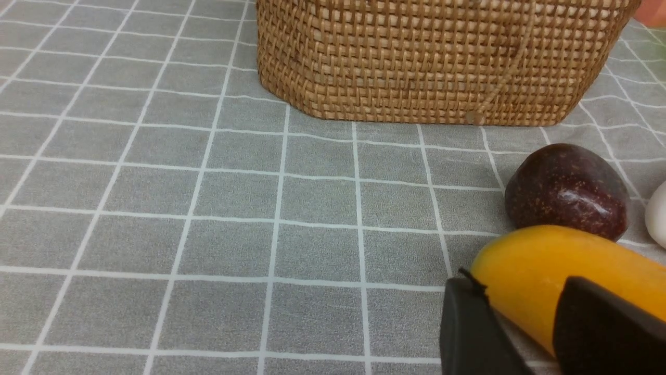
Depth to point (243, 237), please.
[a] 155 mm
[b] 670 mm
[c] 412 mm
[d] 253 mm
d

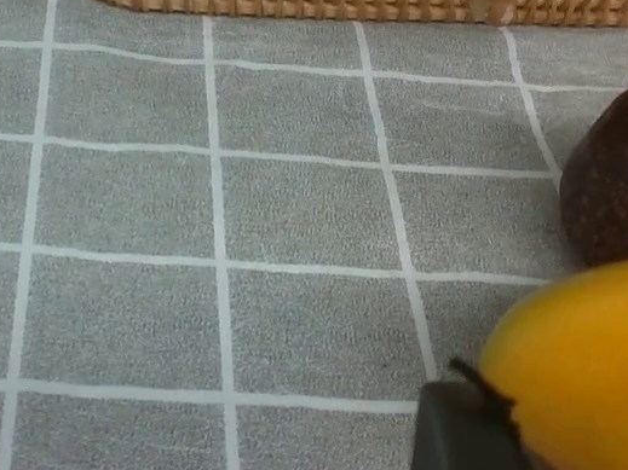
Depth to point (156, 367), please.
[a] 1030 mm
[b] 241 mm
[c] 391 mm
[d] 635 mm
b

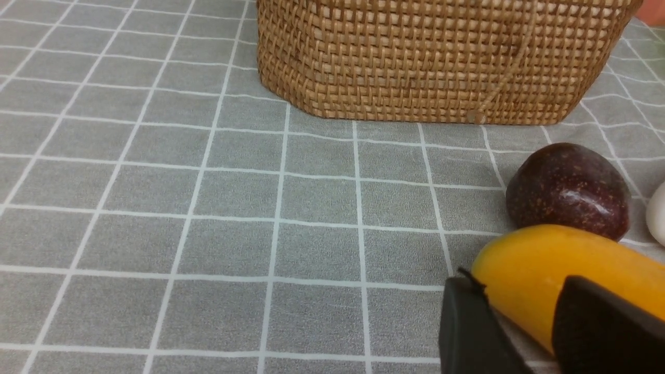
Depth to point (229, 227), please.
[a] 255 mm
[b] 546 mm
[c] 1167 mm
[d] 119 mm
a

